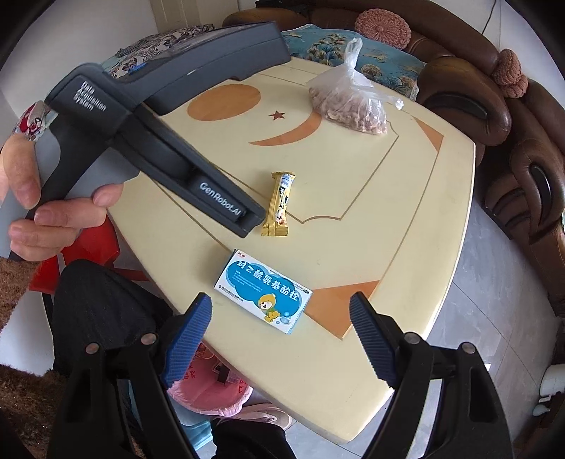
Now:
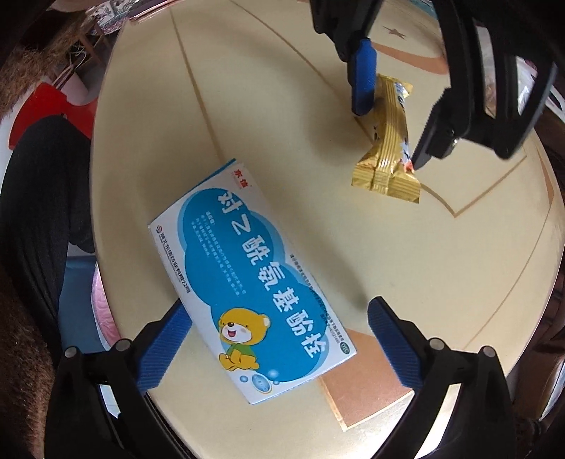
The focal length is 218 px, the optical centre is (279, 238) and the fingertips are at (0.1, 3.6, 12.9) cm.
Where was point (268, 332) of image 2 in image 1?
[276, 299]
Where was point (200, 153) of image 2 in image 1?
[216, 251]
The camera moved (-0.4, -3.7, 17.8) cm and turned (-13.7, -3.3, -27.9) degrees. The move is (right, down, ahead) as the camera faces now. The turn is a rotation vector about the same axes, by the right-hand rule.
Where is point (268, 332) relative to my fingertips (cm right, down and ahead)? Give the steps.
Same point in image 1: (276, 299)
Lens distortion: small
Corrected for the turn = (276, 299) rotated by (13.7, 3.3, 27.9) degrees = (273, 242)
Disparity in y = 242 - 332 = -90 px
Pixels from centre = 242 - 238 = 4 px
Depth = (focal length · move down - pixels from centre · move ahead) / disparity = (218 · (-3.7) - 4 · 17.8) / (-90) = (-806.6 - 71.2) / (-90) = -877.8 / (-90) = 9.8 cm
Right of the camera ≈ -0.5 cm
Down from the camera ≈ 4.6 cm
Offset = (right, down, depth) - fingertips = (-0.5, 4.6, 9.8) - (0.1, 3.6, 12.9) = (-0.6, 1.0, -3.1) cm
If I closed now, would that point be between the fingertips? maybe
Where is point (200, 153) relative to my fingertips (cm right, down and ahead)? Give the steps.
Same point in image 1: (216, 251)
Lens distortion: too large to triangulate
Depth ≈ 13.1 cm
Right of the camera ≈ -5.3 cm
Down from the camera ≈ -5.7 cm
Offset = (right, down, depth) - fingertips = (-5.3, -5.7, 13.1) - (0.1, 3.6, 12.9) = (-5.4, -9.3, 0.2) cm
If I closed now, would that point be between the fingertips? no
